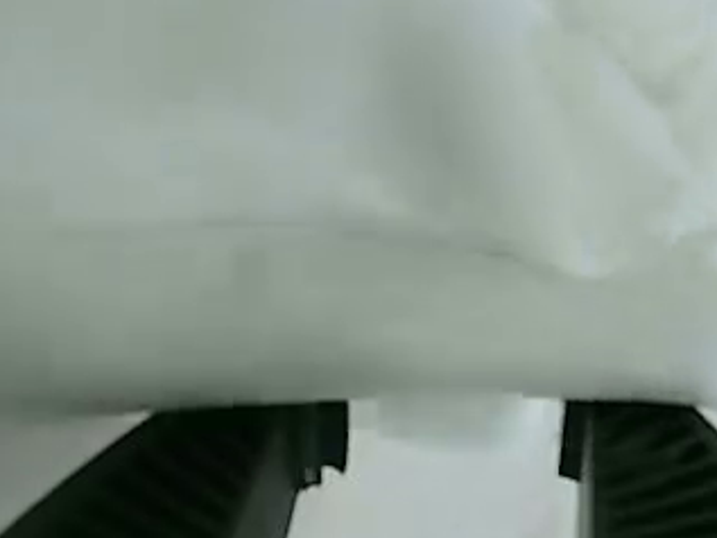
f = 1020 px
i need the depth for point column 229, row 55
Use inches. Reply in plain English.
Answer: The distance from the camera to point column 229, row 55 is 5.1 inches.
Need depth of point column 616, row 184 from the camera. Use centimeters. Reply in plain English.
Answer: The z-distance from the camera to point column 616, row 184 is 13.2 centimeters.
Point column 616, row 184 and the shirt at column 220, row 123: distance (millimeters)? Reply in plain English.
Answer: The 3D distance between point column 616, row 184 and the shirt at column 220, row 123 comes to 52 millimeters.
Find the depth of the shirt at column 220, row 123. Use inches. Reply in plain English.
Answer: The range from the camera to the shirt at column 220, row 123 is 5.2 inches.
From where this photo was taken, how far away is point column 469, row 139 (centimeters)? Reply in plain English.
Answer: The camera is separated from point column 469, row 139 by 13.1 centimeters.
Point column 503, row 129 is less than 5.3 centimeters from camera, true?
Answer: Nope
